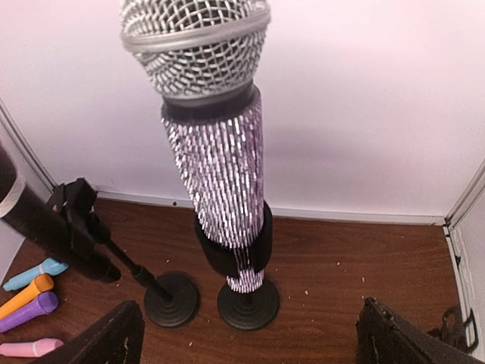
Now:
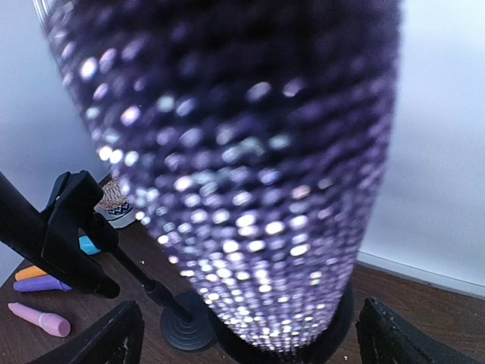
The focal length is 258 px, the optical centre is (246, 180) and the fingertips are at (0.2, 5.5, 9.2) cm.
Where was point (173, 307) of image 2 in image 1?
[156, 288]
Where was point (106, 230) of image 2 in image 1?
[101, 225]
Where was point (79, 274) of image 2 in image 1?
[95, 260]
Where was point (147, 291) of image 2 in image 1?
[134, 275]
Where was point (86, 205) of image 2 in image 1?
[86, 206]
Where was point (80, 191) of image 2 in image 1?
[82, 194]
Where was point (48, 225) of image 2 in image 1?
[70, 222]
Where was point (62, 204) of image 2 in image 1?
[72, 206]
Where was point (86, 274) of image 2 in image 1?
[100, 259]
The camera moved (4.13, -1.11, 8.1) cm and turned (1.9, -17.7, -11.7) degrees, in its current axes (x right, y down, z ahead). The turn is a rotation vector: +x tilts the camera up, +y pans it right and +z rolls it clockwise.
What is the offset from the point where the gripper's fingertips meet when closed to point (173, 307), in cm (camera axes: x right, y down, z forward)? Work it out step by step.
Match in image 1: (156, 288)
Lens distortion: too large to triangulate
Depth by eye ≈ 31.0 cm
Right of the camera ≈ -9.8 cm
Down from the camera ≈ 17.2 cm
Offset = (right, down, depth) − fingertips = (-9.8, 17.2, 31.0) − (0.2, 5.5, 9.2) = (-10.0, 11.7, 21.8) cm
Between the fingers? no
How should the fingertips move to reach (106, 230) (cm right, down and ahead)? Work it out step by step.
Match in image 1: (101, 225)
Lens distortion: large, but it mostly cancels out here
Corrected for the turn = (101, 225) rotated by (-1.9, 17.7, 11.7) degrees = (186, 209)
Disparity in x = 186 − 106 = 80 px
Pixels from centre = 186 − 246 = -60 px
Depth = (focal length × move right − pixels from centre × move ahead) / disparity = (258 × 4.13 − (-60) × 8.1) / 80 = (1065.54 − (-486)) / 80 = 1551.54 / 80 = 19.4 cm
Right of the camera ≈ -11.8 cm
Down from the camera ≈ 4.3 cm
Offset = (right, down, depth) − fingertips = (-11.8, 4.3, 19.4) − (0.2, 5.5, 9.2) = (-12.0, -1.2, 10.2) cm
Between the fingers? no
